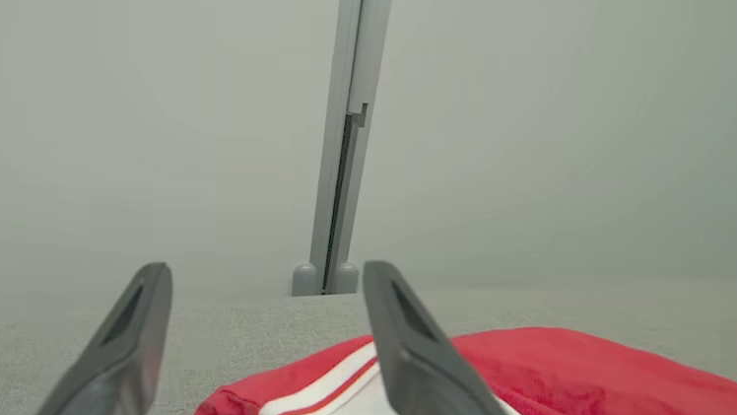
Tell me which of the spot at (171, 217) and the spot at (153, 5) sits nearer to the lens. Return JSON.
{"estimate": "spot at (153, 5)"}
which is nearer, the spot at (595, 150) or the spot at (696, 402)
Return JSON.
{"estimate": "spot at (696, 402)"}
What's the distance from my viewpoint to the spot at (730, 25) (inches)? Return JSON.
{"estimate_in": 34.6}
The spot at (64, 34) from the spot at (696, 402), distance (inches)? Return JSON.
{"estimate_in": 27.2}
